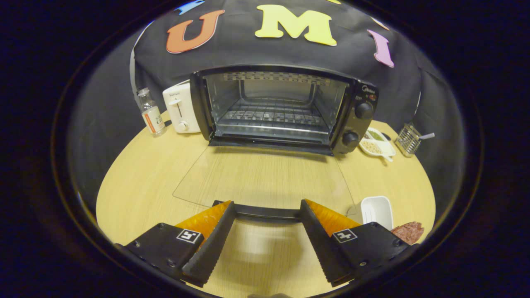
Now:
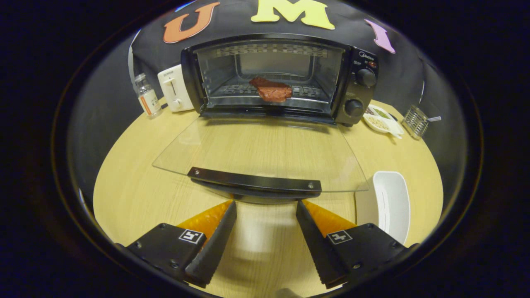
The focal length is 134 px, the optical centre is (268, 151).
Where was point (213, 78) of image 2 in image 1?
[221, 105]
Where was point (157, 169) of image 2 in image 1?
[170, 192]
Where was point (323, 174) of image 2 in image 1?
[321, 200]
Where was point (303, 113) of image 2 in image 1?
[304, 144]
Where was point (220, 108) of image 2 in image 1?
[228, 137]
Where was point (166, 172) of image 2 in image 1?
[180, 197]
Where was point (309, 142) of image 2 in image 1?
[309, 171]
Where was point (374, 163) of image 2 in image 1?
[365, 188]
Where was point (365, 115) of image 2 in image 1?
[360, 141]
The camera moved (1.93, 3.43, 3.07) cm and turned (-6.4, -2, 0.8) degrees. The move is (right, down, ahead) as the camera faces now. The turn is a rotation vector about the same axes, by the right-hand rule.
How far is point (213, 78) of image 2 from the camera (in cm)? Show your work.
Same point in image 1: (221, 105)
Lens distortion: too large to triangulate
Depth by eye ≈ 23.4 cm
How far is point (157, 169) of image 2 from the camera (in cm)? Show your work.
Same point in image 1: (170, 192)
Lens distortion: too large to triangulate
Depth by eye ≈ 17.2 cm
